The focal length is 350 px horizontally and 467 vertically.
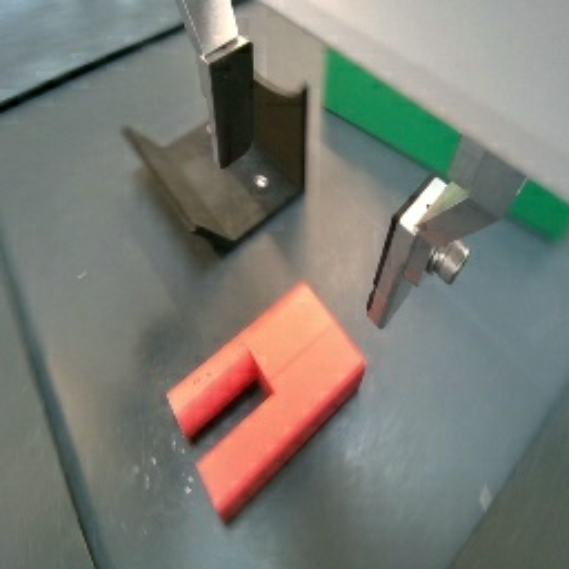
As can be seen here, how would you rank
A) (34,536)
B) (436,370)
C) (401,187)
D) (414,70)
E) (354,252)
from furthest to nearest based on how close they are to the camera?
1. (401,187)
2. (354,252)
3. (436,370)
4. (34,536)
5. (414,70)

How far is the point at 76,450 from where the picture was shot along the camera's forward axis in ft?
0.68

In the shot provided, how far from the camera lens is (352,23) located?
69 mm

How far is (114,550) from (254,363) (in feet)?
0.34

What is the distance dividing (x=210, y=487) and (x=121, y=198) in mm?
219

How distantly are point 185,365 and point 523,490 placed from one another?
0.20 meters

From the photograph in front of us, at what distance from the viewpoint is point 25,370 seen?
21.8 cm

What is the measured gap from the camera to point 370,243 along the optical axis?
0.28m

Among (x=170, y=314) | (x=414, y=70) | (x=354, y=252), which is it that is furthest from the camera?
(x=354, y=252)

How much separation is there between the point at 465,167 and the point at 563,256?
23.6 cm

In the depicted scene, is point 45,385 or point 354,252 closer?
point 45,385

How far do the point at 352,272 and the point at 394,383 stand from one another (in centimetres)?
7.1

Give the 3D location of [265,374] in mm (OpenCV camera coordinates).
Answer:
(-7, 38, 200)

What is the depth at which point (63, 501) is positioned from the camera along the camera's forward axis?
181 mm

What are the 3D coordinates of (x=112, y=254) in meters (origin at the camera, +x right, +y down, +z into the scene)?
(-0.133, -0.020, 0.279)

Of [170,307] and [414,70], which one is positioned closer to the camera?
[414,70]

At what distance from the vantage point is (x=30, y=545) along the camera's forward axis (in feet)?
0.53

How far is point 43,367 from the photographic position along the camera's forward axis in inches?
9.19

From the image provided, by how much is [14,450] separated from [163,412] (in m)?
0.08

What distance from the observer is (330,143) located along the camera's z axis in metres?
0.34

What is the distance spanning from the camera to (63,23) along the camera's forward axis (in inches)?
15.65

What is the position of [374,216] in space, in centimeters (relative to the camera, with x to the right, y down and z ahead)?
(8.0, -4.4, 28.9)

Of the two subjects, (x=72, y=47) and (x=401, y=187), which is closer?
(x=401, y=187)
